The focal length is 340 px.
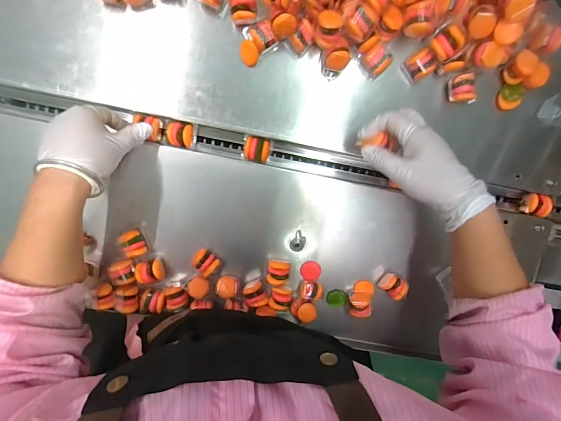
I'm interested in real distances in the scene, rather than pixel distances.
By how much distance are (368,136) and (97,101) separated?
34.2 centimetres

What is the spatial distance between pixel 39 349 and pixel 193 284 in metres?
0.178

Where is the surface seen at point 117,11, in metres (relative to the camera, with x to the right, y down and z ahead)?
(-0.199, -0.241, 0.437)

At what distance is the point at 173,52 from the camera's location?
0.450 m

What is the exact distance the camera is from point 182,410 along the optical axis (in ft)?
0.761

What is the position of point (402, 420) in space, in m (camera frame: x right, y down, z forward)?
(0.088, 0.151, 0.235)

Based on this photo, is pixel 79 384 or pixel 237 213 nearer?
pixel 79 384

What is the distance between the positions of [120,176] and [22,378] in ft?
0.813

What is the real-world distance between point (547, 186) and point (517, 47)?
0.193 metres

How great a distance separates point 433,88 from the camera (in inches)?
18.77

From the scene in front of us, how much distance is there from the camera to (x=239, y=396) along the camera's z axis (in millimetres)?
245

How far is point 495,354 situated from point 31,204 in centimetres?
48.8

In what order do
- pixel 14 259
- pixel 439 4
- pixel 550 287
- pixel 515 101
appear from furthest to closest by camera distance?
pixel 550 287, pixel 515 101, pixel 439 4, pixel 14 259

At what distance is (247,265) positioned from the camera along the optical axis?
0.486m

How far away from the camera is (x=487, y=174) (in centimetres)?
74.1

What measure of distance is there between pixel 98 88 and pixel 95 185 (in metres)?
0.156

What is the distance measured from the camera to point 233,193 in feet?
1.594

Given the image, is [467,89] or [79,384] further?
[467,89]

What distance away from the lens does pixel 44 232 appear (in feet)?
1.088

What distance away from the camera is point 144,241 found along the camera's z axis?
0.462m

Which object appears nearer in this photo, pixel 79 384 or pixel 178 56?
pixel 79 384

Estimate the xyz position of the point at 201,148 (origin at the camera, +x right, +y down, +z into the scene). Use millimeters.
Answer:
(-110, -85, 484)

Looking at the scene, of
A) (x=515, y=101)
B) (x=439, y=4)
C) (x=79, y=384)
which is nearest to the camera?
(x=79, y=384)
